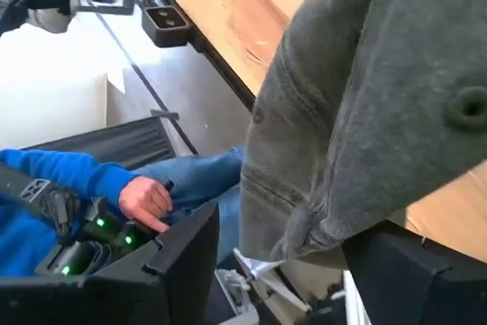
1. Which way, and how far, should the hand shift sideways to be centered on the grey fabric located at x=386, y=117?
2.2 cm to the right
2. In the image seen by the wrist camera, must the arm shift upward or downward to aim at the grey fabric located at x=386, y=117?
up
